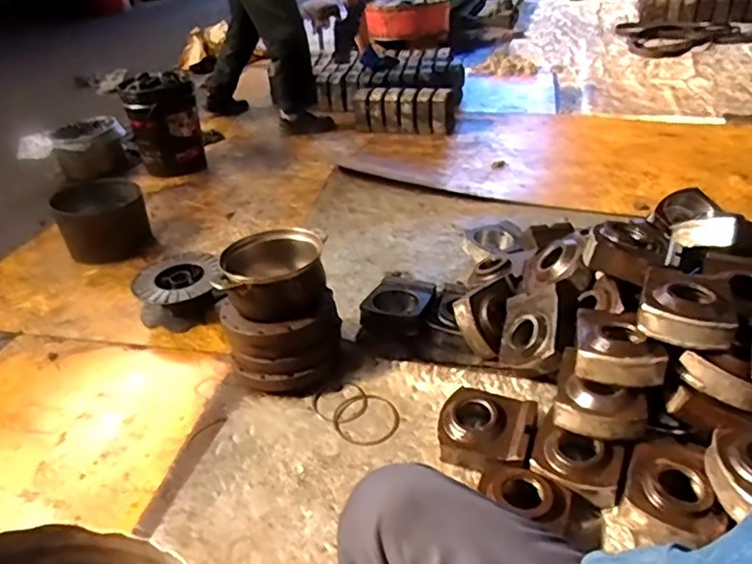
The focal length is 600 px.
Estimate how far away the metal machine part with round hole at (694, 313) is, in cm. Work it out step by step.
Edges: (636, 312), (737, 312)
Physical size ≈ 17.5 cm
Size in the image = 737 - 636 = 101 px
Distance = focal length · physical size / size in the image = 600 · 17.5 / 101 = 104.0 cm
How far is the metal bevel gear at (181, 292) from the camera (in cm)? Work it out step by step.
Edges: (133, 293), (221, 293)
Physical size ≈ 23.3 cm
Size in the image = 221 - 133 = 88 px
Distance = focal length · physical size / size in the image = 600 · 23.3 / 88 = 158.9 cm
